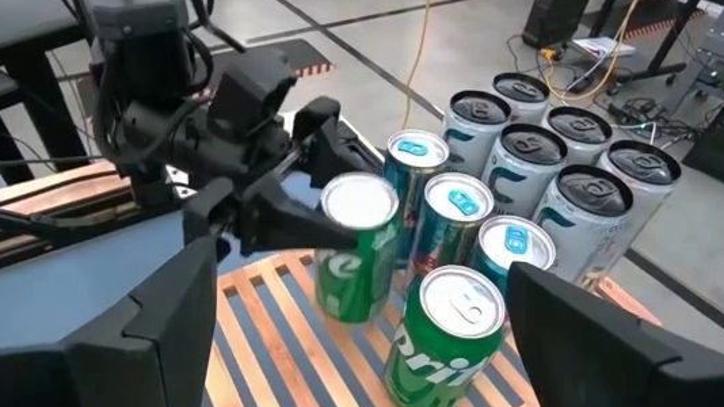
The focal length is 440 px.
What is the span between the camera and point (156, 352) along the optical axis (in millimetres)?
63

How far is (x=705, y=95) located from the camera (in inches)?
107.81

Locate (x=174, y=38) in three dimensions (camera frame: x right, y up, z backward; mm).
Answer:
(-134, 118, -306)

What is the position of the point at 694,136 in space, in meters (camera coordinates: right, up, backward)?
(1.846, 0.373, -2.491)

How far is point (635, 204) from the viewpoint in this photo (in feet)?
1.09

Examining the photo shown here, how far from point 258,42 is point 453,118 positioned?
9.425 feet

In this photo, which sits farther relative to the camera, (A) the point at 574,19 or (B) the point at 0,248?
(A) the point at 574,19

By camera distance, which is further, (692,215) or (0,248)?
(692,215)

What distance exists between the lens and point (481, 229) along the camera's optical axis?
31.4 cm

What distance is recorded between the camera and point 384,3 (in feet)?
12.06

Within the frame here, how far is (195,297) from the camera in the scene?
0.08 metres

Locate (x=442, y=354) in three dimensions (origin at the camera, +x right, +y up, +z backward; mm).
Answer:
(49, -93, -272)

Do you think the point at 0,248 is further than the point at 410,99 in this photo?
No

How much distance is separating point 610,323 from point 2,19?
1131mm

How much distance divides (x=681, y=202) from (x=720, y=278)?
1.535ft

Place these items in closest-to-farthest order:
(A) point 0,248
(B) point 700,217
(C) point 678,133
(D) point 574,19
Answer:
1. (A) point 0,248
2. (B) point 700,217
3. (C) point 678,133
4. (D) point 574,19

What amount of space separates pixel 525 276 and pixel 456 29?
142.60 inches

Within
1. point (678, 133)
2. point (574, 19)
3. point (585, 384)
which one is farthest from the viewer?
point (574, 19)

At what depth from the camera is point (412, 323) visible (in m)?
0.28

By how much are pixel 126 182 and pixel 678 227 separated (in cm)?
223.2

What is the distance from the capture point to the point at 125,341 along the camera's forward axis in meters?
0.06

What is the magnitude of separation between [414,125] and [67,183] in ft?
6.15

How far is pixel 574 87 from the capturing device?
280.7 cm
